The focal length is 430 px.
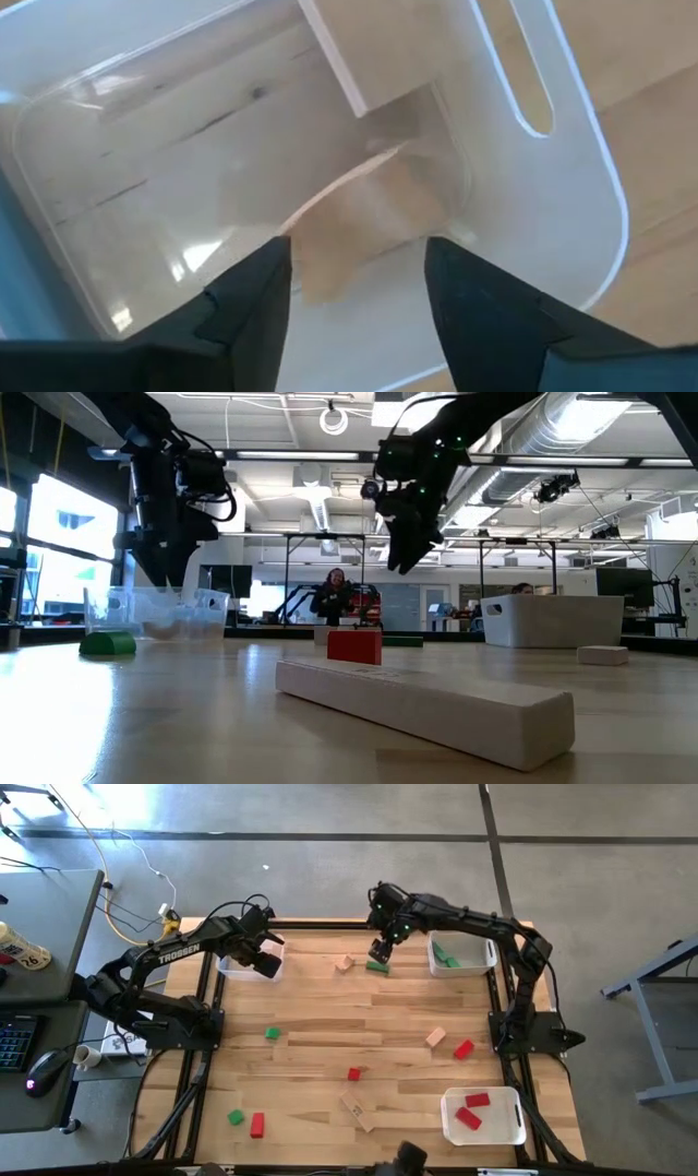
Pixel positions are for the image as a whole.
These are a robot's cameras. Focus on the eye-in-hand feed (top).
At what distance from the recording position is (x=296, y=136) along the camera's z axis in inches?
7.21

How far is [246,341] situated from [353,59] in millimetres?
108

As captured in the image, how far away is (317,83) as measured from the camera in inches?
7.09

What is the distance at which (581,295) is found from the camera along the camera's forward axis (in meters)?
0.199

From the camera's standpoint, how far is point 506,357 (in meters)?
0.070

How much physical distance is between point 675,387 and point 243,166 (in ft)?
0.538

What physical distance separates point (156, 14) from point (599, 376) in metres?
0.189

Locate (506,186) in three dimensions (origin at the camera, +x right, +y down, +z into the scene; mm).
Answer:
(68, -4, 190)

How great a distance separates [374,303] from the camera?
19.5cm

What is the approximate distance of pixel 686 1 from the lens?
18.2 cm

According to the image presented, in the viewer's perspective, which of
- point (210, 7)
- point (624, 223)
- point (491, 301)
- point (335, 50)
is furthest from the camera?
point (624, 223)

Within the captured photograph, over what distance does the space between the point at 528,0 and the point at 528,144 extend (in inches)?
2.34

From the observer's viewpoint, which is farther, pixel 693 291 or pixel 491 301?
pixel 693 291

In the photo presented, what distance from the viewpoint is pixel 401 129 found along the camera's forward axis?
185 mm

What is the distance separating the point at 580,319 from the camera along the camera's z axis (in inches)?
2.70

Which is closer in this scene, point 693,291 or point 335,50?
point 335,50

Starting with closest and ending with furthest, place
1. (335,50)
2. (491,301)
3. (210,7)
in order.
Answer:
(491,301) < (335,50) < (210,7)

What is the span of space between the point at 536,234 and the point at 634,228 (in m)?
0.043

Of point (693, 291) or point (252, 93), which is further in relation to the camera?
point (693, 291)

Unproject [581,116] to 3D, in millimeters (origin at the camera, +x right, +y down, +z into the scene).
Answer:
(98, -34, 187)

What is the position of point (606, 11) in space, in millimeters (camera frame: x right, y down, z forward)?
(106, -77, 181)

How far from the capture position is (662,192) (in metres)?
0.194

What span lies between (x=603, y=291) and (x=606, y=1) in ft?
0.407
